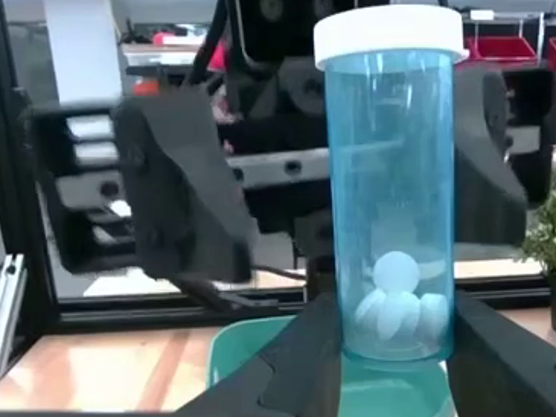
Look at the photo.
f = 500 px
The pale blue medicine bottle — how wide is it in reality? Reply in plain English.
Somewhere near 2.2cm.
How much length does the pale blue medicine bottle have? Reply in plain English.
I'd guess 6.5cm.
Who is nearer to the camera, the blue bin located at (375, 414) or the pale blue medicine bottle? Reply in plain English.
The pale blue medicine bottle is closer to the camera.
